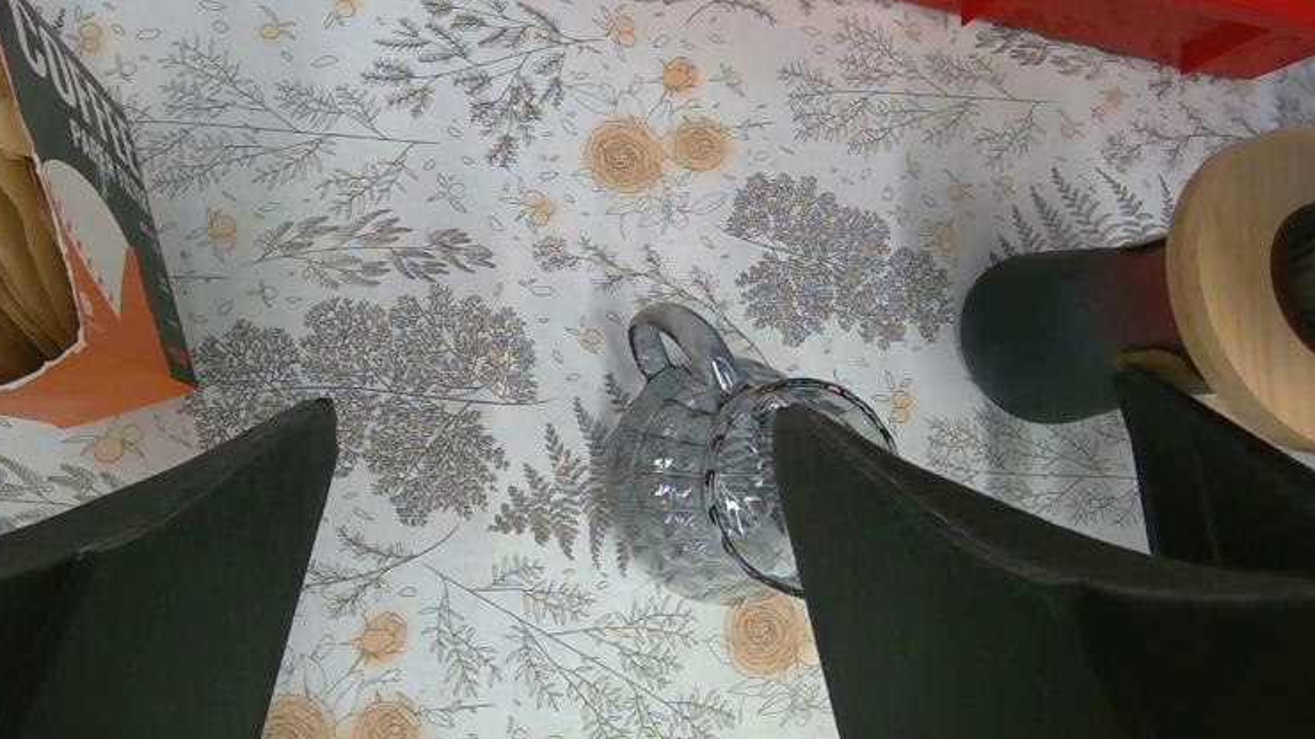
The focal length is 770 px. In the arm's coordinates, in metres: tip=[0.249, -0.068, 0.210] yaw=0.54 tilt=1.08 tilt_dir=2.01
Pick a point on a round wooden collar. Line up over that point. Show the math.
Round wooden collar: pixel (1251, 187)
Where the gripper would land: (483, 448)
Gap right in the image ≈ 0.259 m
Gap up in the image ≈ 0.088 m
Image right, in the arm's axes = (cos(yaw), sin(yaw)) = (cos(0.54), sin(0.54)) = (0.858, 0.514)
Image up, in the arm's axes = (-sin(yaw), cos(yaw)) = (-0.514, 0.858)
Move = gap right × image right + gap up × image up = 0.259 × (0.858, 0.514) + 0.088 × (-0.514, 0.858) = (0.177, 0.209) m
Target = tip + move = (0.249, -0.068) + (0.177, 0.209) = (0.426, 0.141) m
Distance to move = √(0.177² + 0.209²) = 0.274 m
Lined up before the move (within 0.02 m)? 0.274 ≥ 0.02, so no
